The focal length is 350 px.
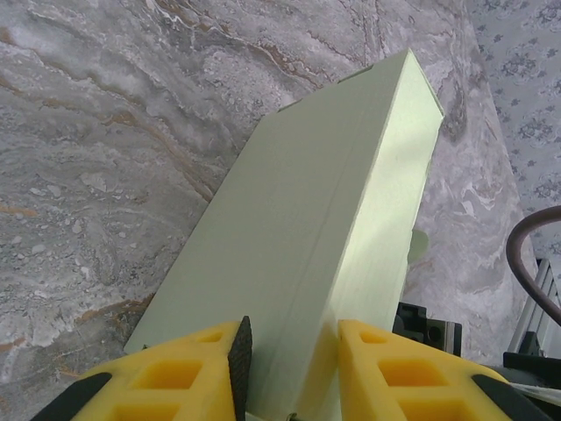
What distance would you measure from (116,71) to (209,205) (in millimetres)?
78

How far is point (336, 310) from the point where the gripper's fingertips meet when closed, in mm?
15

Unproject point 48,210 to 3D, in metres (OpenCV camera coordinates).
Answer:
(-0.095, 0.000, 0.137)

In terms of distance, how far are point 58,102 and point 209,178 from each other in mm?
76

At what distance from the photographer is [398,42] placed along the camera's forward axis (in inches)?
14.35

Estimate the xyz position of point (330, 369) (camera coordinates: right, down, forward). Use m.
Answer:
(0.012, 0.042, 0.091)

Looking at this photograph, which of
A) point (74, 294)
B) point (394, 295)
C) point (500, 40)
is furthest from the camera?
point (500, 40)

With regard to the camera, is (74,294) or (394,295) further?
(74,294)

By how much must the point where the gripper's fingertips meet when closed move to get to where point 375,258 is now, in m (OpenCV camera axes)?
(0.028, -0.020, 0.019)

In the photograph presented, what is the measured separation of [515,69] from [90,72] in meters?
0.68

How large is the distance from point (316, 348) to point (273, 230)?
0.175 ft

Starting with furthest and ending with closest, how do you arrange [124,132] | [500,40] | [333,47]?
[500,40] → [333,47] → [124,132]

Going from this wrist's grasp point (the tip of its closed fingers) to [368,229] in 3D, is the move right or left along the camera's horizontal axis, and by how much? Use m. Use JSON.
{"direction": "right", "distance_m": 0.026}

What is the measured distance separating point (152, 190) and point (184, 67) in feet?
0.24

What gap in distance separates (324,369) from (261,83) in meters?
0.18

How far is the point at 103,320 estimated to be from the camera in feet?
0.47

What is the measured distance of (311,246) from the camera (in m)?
0.11

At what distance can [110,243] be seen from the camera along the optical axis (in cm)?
15.1

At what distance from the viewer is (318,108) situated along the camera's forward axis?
0.560 ft

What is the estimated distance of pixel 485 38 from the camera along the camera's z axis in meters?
0.60

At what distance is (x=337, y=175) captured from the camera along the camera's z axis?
0.13 m

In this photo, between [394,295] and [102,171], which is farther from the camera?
[102,171]

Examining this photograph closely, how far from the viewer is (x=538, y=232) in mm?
655

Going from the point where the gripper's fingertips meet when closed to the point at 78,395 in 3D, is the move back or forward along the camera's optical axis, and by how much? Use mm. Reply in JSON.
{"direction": "back", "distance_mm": 37}

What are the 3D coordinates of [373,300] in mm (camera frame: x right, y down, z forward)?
(28, 28, 109)

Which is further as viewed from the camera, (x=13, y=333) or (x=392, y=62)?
(x=392, y=62)

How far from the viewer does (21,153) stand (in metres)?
0.13
